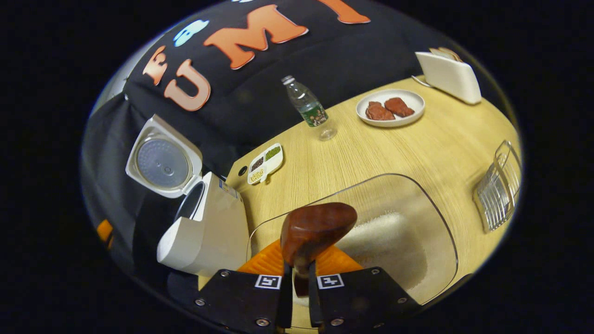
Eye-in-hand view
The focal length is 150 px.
Depth estimate for the spot at column 181, row 231, please. Give it in centimeters. A rough figure will do. Format: JSON
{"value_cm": 15}

The spot at column 272, row 260 is how far from the camera, in centimeters? A rough figure will do. Format: JSON
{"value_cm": 9}

Which sits in front relative to the camera, the spot at column 313, row 263 or the spot at column 247, row 96? Format: JSON
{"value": "spot at column 313, row 263"}

Calculate the distance from the spot at column 272, row 260 to the spot at column 402, row 170. Give it in centimeters. A rough figure will do. Format: JSON
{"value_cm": 26}

i need the depth for the spot at column 385, row 112
Give it in centimeters. A rough figure will do. Format: JSON
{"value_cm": 33}

